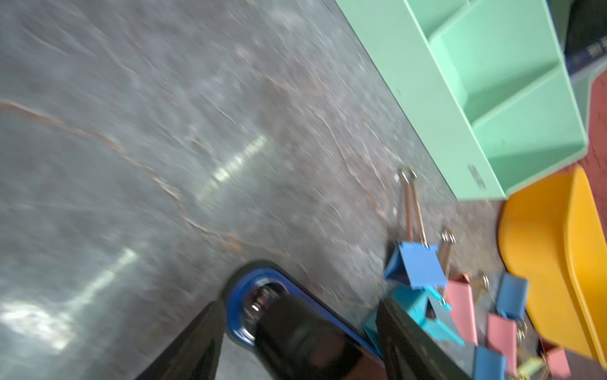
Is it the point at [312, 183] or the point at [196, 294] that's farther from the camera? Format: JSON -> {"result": "point at [312, 183]"}
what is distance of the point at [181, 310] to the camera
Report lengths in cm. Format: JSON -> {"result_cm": 10.5}
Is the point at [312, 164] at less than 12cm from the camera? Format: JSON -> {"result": false}
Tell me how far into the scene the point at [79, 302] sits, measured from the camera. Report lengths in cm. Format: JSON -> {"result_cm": 8.8}
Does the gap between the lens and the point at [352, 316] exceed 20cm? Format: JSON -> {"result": false}
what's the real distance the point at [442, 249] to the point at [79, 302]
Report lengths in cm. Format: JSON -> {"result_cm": 27.7}
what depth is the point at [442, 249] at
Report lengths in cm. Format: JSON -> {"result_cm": 22.4}
